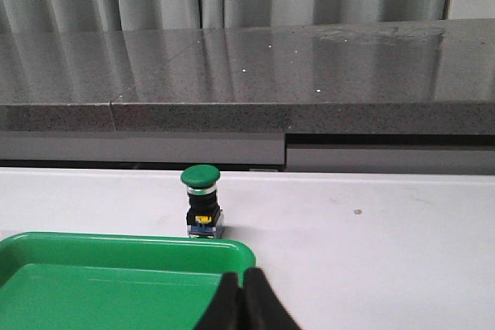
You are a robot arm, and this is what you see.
gripper line to the green tray seen at (83, 313), vertical (wrist cam):
down 147 mm
finger-to-green button seen at (199, 176) gap:
277 mm
the green tray seen at (83, 313) lateral position vs fingertips:
left 134 mm
approach-axis distance from the jaw tips to the green tray seen at (83, 313):
188 mm
